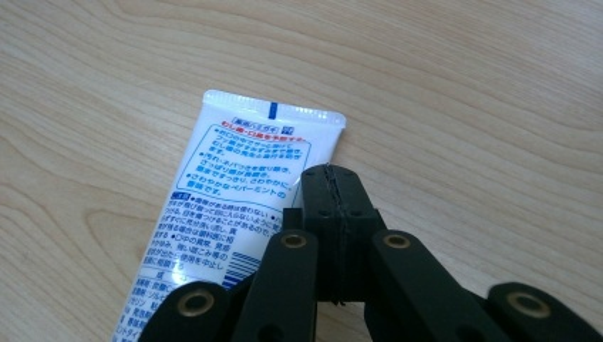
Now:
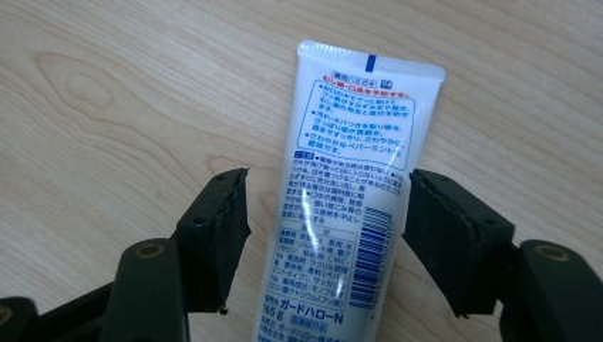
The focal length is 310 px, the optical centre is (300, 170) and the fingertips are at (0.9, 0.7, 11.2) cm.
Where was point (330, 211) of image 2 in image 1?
[192, 256]
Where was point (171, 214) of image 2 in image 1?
[34, 279]
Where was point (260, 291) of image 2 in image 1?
out of view
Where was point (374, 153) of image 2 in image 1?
[256, 194]
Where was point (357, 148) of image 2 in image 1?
[240, 190]
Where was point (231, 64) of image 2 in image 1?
[123, 118]
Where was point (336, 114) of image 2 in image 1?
[227, 157]
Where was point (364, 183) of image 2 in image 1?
[237, 225]
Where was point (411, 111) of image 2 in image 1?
[305, 154]
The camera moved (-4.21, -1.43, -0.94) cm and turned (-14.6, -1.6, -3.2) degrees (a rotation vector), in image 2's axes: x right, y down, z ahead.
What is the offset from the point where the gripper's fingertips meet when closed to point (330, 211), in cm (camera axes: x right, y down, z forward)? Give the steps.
Same point in image 1: (192, 256)
Lens distortion: small
Corrected for the turn = (192, 256) rotated by (14.6, 1.6, 3.2) degrees = (203, 169)
Disparity in x = 203 − 330 = -127 px
Pixels from centre = 203 − 300 = -97 px
Depth = (focal length × move right − pixels from centre × move ahead) / disparity = (310 × (-4.21) − (-97) × (-0.94)) / (-127) = (-1305.1 − 91.18) / (-127) = -1396.28 / (-127) = 11.0 cm
Right of the camera = (x − centre x) × depth / focal length = (330 − 300) × 11.0 / 310 = 1.1 cm
Down from the camera = (y − centre y) × depth / focal length = (211 − 170) × 11.0 / 310 = 1.5 cm
Offset = (right, down, depth) − fingertips = (1.1, 1.5, 11.0) − (0.9, 0.7, 11.2) = (0.2, 0.8, -0.2) cm
Between the fingers? yes
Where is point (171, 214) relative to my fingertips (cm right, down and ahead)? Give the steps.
Same point in image 1: (34, 279)
Lens distortion: small
Corrected for the turn = (34, 279) rotated by (14.6, 1.6, 3.2) degrees = (58, 181)
Disparity in x = 58 − 171 = -113 px
Pixels from centre = 58 − 300 = -242 px
Depth = (focal length × move right − pixels from centre × move ahead) / disparity = (310 × (-4.21) − (-242) × (-0.94)) / (-113) = (-1305.1 − 227.48) / (-113) = -1532.58 / (-113) = 13.6 cm
Right of the camera = (x − centre x) × depth / focal length = (171 − 300) × 13.6 / 310 = -5.7 cm
Down from the camera = (y − centre y) × depth / focal length = (214 − 170) × 13.6 / 310 = 1.9 cm
Offset = (right, down, depth) − fingertips = (-5.7, 1.9, 13.6) − (0.9, 0.7, 11.2) = (-6.6, 1.2, 2.4) cm
Between the fingers? no
